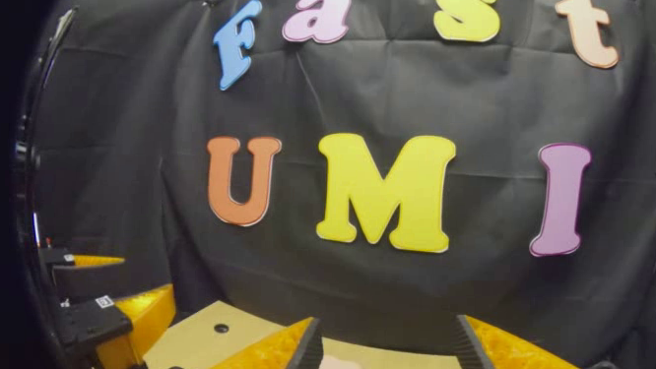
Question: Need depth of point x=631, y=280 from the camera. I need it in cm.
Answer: Approx. 56.5cm

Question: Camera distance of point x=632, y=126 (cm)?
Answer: Approx. 58.5cm

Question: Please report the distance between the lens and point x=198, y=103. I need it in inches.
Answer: Approx. 48.7in

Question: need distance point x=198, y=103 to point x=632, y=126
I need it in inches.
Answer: Approx. 59.9in

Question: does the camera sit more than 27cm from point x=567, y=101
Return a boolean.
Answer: True

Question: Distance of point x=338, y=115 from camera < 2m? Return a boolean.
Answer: True

